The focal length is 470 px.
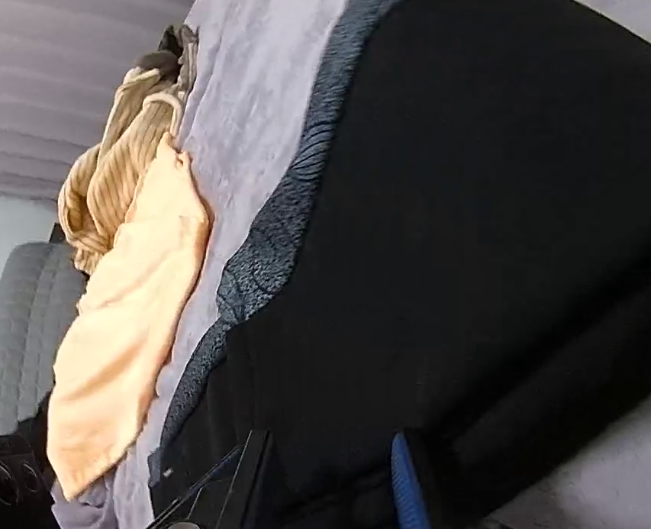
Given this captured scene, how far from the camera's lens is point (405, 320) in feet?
0.389

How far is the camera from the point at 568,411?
3.44 inches

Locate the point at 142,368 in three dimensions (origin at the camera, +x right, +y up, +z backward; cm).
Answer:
(-25.7, -14.0, -61.3)

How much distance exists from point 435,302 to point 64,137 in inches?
92.54

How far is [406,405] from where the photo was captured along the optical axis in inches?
4.51

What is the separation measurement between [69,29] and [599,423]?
84.47 inches

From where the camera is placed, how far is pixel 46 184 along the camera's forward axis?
2158 mm

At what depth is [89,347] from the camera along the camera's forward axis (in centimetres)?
80.5

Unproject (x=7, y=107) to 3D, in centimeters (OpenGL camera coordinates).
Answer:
(-146.5, 78.5, -174.6)

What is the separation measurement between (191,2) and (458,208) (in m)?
1.974

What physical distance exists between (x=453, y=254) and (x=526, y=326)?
27 mm

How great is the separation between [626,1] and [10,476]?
30.7cm

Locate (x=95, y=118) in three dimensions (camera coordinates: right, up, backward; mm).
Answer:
(-1063, 708, -1945)

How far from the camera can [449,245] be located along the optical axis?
10.8cm

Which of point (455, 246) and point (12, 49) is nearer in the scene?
point (455, 246)

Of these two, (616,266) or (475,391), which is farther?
(475,391)

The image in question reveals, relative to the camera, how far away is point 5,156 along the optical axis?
1.943 meters

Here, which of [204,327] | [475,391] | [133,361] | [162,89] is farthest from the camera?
[162,89]

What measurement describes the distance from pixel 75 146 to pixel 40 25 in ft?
2.199

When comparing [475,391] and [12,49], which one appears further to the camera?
[12,49]

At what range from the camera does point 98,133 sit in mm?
2006

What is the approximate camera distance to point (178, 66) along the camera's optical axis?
3.520 ft

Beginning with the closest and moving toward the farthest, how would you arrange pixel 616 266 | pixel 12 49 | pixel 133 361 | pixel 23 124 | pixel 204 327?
pixel 616 266 < pixel 204 327 < pixel 133 361 < pixel 12 49 < pixel 23 124
